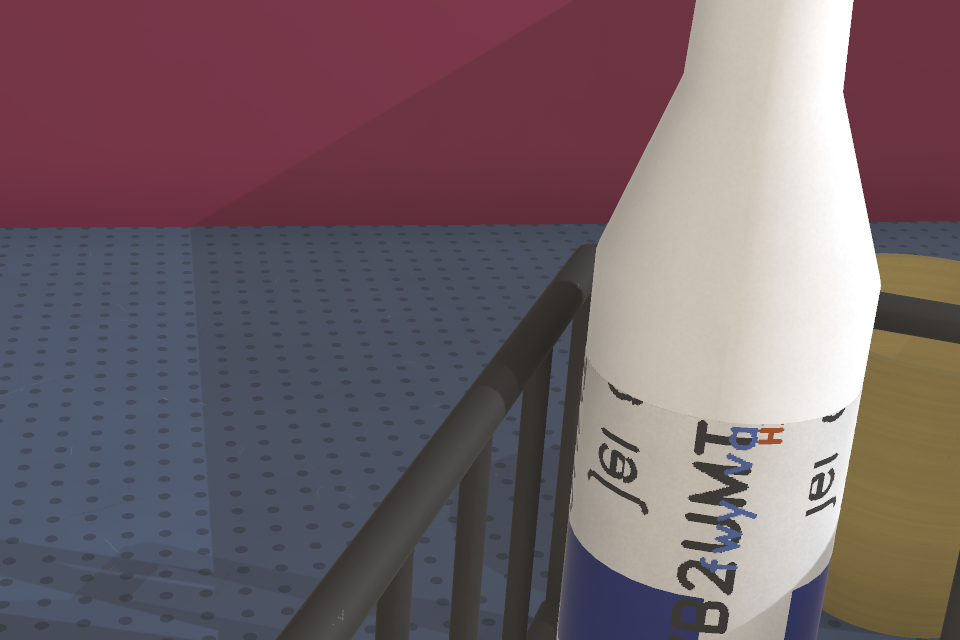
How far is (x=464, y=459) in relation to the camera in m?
0.282

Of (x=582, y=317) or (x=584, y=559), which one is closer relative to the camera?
(x=584, y=559)

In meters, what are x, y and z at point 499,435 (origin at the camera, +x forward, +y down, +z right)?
(0.538, 0.041, 0.007)

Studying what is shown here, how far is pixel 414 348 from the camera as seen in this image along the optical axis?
23.68 inches

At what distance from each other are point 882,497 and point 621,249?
0.494 feet

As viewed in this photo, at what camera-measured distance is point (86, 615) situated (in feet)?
1.389

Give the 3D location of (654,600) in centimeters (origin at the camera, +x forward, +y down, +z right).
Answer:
(32.3, 6.0, 3.7)

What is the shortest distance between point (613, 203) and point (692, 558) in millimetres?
446

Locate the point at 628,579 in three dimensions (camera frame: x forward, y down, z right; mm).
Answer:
(325, 56, 32)

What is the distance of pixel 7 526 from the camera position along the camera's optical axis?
1.518 feet

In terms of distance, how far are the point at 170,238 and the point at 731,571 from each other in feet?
1.427

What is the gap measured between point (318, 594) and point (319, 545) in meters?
0.233

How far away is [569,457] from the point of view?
40.5cm

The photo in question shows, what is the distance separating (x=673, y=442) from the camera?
0.308 metres

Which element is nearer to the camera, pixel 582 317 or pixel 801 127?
pixel 801 127

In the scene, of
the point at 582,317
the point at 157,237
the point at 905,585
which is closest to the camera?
the point at 582,317

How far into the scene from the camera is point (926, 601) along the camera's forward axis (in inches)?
17.01

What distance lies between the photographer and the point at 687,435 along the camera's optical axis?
30.6 cm

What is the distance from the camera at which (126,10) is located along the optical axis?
0.665 metres

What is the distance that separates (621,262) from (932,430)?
13.7cm

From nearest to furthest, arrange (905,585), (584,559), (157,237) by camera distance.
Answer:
(584,559) → (905,585) → (157,237)

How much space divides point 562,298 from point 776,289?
69 mm
